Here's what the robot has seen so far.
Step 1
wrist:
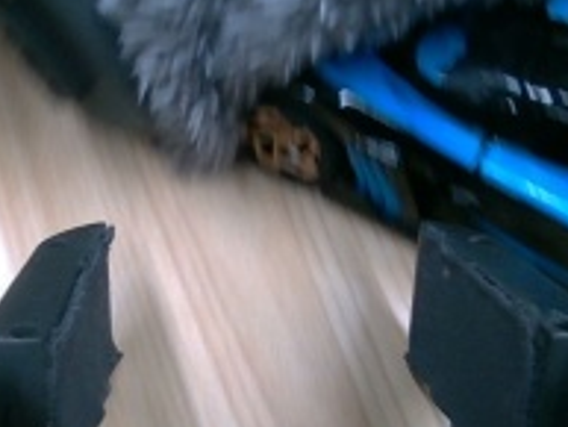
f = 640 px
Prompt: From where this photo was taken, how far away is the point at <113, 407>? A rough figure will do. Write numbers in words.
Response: Ten centimetres

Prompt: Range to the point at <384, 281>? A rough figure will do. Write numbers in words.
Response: Twelve centimetres

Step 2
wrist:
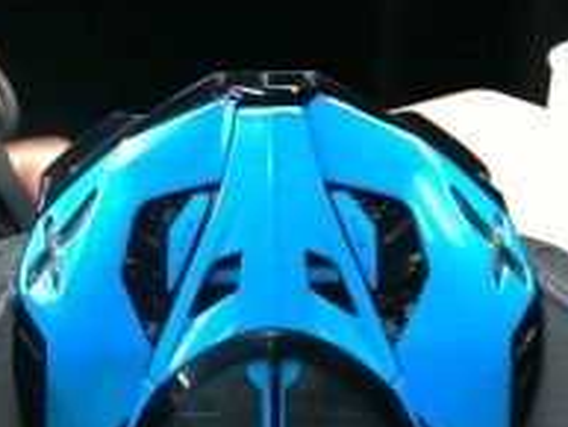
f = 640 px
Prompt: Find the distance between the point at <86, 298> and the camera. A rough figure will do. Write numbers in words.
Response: Seven centimetres

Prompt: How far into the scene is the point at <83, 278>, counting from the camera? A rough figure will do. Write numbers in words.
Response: Seven centimetres

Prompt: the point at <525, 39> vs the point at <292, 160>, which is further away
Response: The point at <525, 39>

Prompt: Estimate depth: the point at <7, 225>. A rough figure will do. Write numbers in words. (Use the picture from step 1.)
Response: Eleven centimetres

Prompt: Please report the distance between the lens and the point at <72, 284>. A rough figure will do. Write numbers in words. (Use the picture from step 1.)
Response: Seven centimetres

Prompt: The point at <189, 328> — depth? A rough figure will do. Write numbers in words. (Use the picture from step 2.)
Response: Seven centimetres

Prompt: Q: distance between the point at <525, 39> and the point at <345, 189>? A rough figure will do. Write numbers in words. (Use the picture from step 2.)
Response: One hundred fifty-one centimetres

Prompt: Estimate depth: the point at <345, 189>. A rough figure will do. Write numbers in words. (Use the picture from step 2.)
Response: Eight centimetres

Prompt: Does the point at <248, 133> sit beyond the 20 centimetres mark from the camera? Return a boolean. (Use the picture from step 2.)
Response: False

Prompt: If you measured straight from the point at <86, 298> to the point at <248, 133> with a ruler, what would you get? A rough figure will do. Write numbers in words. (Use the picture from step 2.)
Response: Three centimetres

